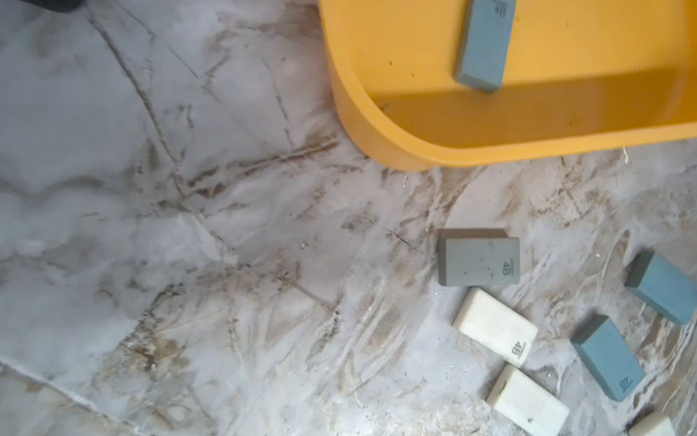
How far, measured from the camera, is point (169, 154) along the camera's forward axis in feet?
0.61

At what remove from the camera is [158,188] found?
7.20 inches

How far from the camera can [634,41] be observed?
229mm

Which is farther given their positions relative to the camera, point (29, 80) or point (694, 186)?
point (694, 186)

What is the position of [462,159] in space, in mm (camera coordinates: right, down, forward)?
(42, -19, 138)

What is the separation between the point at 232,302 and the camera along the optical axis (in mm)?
184

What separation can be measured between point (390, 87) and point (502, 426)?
0.19m

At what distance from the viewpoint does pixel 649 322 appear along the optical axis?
0.22m

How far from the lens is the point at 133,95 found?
0.18 metres

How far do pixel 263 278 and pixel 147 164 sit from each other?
0.07 meters

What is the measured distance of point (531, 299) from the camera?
0.21 m

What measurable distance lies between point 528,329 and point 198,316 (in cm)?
17.6

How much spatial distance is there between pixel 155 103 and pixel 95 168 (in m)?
0.04

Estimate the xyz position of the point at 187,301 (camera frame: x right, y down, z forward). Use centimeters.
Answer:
(-7.9, 3.9, 18.0)

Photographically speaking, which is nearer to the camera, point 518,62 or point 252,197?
point 252,197

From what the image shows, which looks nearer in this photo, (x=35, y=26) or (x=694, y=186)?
(x=35, y=26)

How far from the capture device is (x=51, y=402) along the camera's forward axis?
167mm
